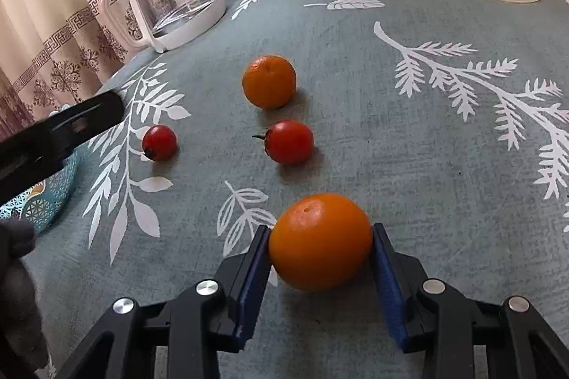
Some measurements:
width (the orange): 1.6 inches
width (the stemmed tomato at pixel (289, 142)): 1.1 inches
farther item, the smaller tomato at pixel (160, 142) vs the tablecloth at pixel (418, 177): the smaller tomato
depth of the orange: 3.9 inches
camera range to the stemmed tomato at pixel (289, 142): 6.3 inches
